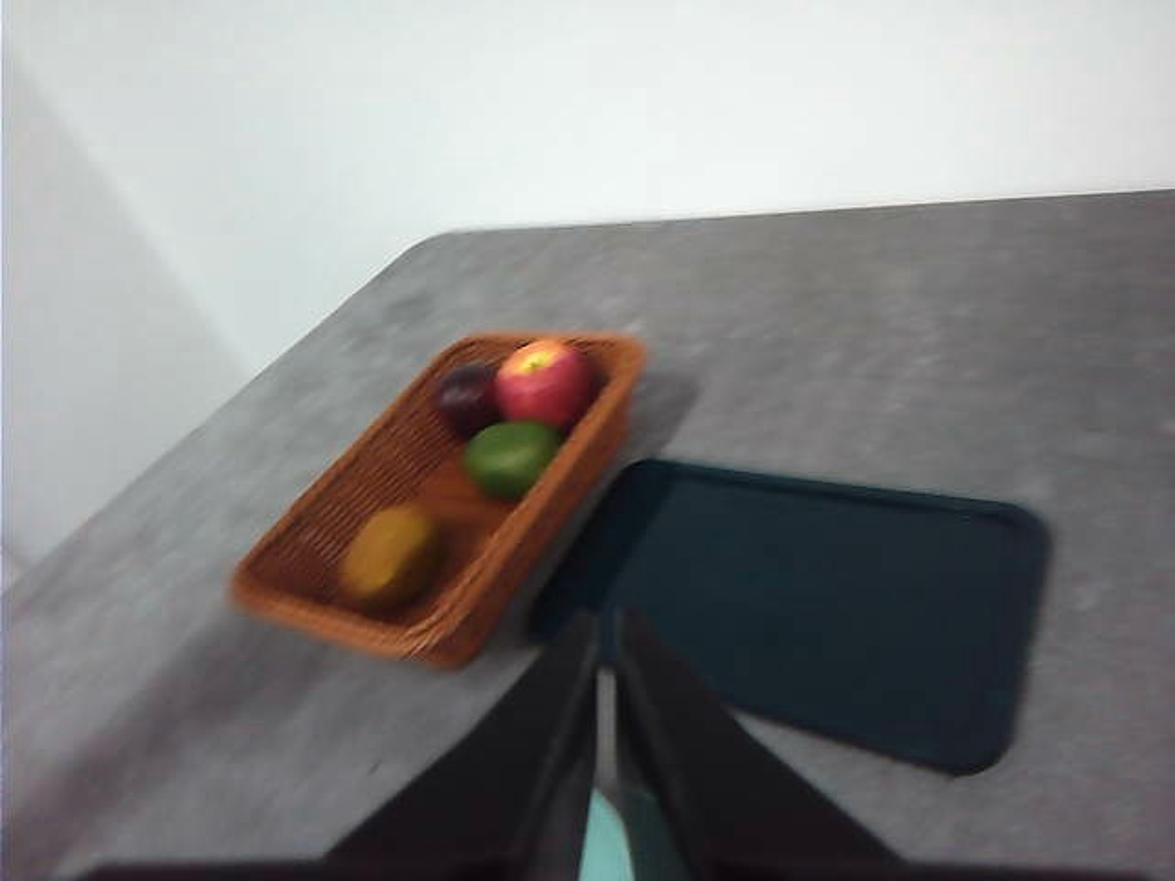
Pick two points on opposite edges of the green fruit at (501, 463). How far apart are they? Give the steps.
Real size ≈ 6.1 cm
Edge pixels: (479, 486), (541, 424)
Size in the image = √((541 − 479)² + (486 − 424)²) = 88 px
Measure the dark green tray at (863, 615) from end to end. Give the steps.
Real size ≈ 26.6 cm
Edge pixels: (568, 556), (1025, 647)
Size in the image = √((1025 − 568)² + (647 − 556)²) = 466 px
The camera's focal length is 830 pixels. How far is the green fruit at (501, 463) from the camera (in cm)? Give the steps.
Depth = focal length × real size / size in the image = 830 × 6.1 / 88 = 57.5 cm
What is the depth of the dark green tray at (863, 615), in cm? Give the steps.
Depth = focal length × real size / size in the image = 830 × 26.6 / 466 = 47.4 cm
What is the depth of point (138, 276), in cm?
138.0
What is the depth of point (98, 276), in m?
1.331
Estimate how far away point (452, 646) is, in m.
0.479
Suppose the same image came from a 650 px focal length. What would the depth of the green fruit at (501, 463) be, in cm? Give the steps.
Depth = focal length × real size / size in the image = 650 × 6.1 / 88 = 45.1 cm
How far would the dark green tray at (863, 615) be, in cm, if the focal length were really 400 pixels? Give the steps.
Depth = focal length × real size / size in the image = 400 × 26.6 / 466 = 22.8 cm
